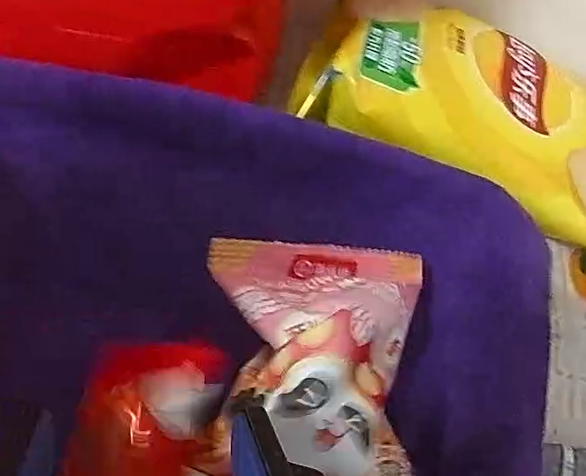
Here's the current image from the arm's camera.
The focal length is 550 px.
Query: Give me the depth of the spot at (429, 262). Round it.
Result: About 21 centimeters.
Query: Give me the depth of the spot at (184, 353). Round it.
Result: About 14 centimeters.
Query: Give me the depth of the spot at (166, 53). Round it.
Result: About 21 centimeters.
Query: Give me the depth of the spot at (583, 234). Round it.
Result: About 24 centimeters.
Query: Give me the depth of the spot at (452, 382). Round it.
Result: About 18 centimeters.
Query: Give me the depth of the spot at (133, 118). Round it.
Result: About 21 centimeters.
